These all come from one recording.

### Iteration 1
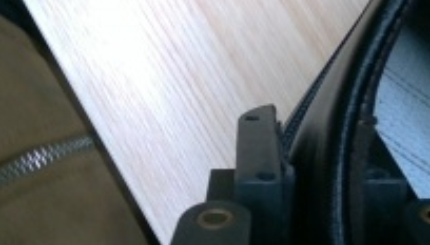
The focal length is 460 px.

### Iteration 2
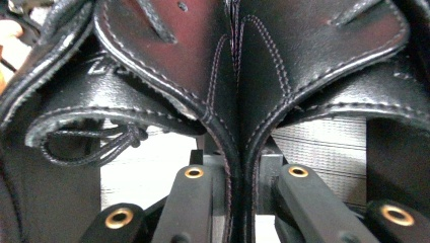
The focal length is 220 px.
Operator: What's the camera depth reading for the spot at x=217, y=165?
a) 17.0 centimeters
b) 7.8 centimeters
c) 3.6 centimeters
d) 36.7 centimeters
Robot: b
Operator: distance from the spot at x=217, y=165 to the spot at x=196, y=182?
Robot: 1.3 centimeters
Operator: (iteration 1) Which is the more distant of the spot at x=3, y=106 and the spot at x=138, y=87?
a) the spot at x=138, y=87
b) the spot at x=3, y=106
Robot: b
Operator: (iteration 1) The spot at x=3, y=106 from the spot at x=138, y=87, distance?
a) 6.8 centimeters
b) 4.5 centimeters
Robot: a
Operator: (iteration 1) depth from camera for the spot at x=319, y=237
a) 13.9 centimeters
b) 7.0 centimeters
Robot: b
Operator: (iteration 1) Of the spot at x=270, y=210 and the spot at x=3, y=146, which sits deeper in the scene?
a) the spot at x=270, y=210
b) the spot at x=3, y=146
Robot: b
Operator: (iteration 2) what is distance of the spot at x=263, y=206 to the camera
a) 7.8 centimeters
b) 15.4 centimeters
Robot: a
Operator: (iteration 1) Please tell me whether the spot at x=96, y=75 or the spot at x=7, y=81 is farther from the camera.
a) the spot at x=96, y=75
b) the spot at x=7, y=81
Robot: b
